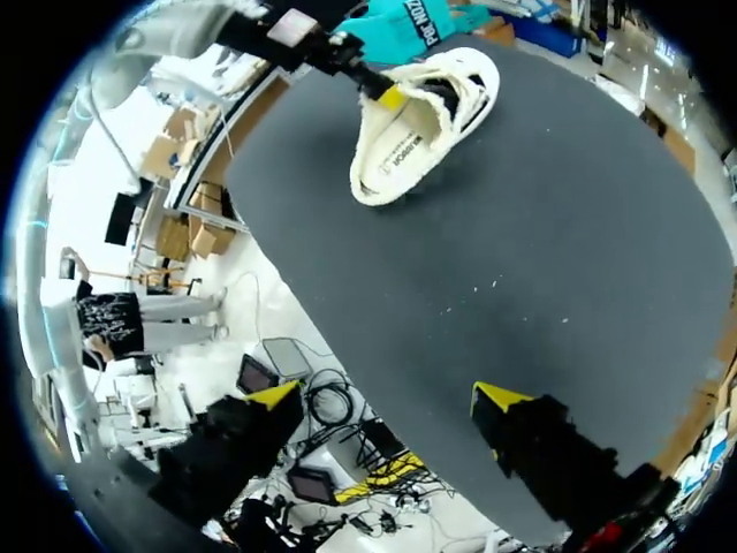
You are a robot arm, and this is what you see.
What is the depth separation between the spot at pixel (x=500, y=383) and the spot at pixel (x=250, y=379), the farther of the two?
About 28.5 in.

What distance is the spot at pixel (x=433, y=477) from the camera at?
About 36.5 in.

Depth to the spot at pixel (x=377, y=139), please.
About 9.2 in.

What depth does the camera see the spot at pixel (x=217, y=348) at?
About 67.4 in.

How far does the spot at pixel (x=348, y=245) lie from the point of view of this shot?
About 13.3 in.

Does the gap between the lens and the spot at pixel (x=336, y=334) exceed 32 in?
No.

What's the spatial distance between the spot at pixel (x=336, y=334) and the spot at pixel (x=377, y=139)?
About 10.1 in.

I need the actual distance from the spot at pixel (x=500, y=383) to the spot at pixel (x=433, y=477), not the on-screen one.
About 41.8 in.

